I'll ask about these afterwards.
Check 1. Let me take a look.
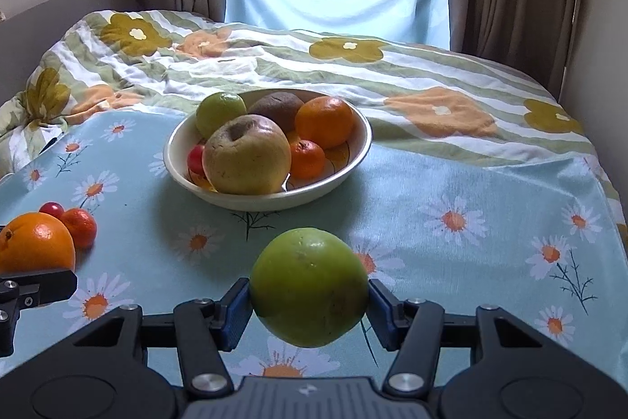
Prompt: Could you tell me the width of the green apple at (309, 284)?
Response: approx. 2 in

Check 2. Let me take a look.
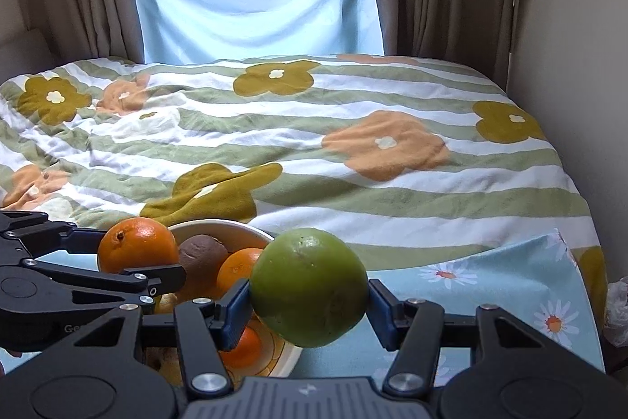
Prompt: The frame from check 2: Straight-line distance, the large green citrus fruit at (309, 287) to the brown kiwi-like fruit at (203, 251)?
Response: approx. 8 in

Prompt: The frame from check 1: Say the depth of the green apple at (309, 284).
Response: approx. 4 in

